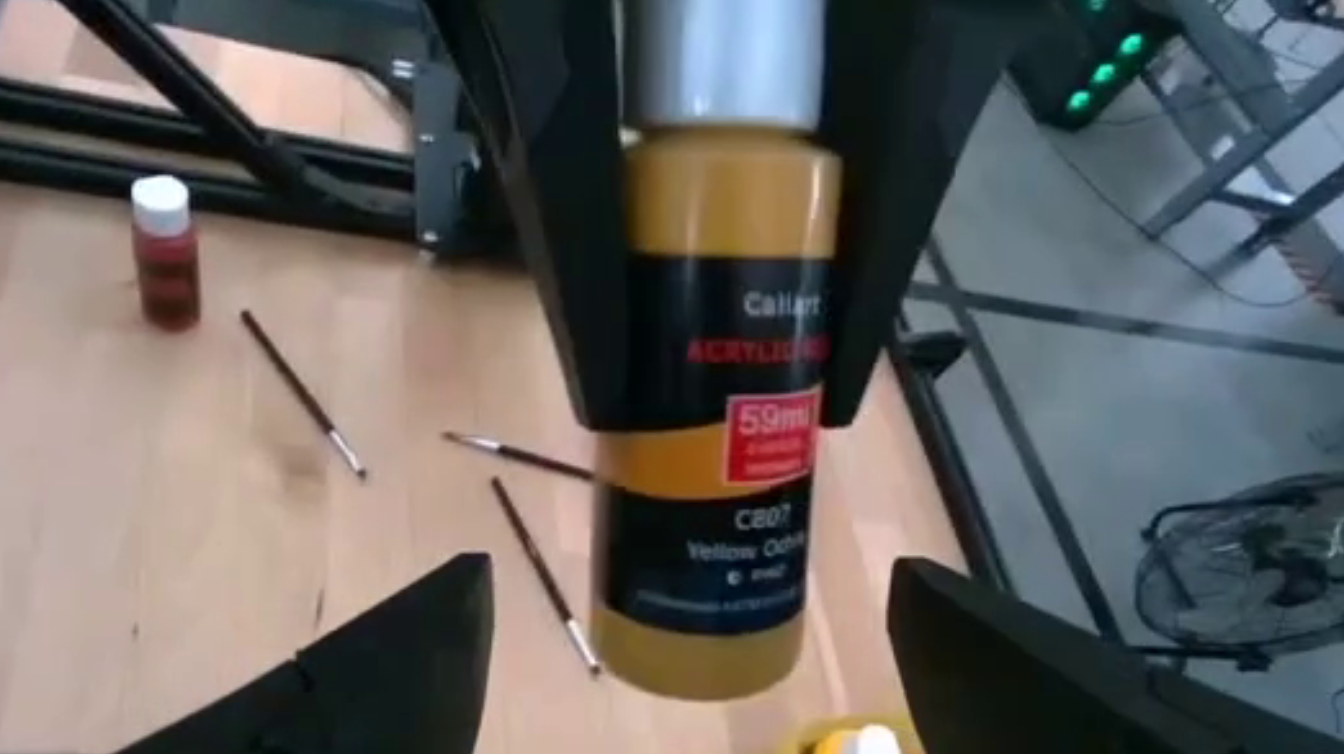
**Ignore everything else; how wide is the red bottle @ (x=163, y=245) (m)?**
Probably around 0.033 m.

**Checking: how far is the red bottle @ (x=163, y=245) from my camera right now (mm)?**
Around 458 mm.

